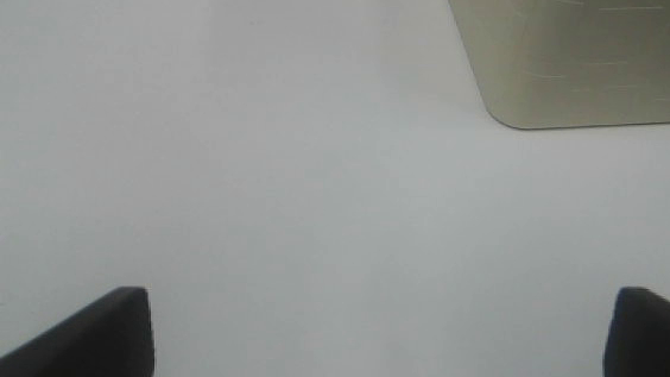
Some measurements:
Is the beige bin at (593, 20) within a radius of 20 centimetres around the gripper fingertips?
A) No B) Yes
A) No
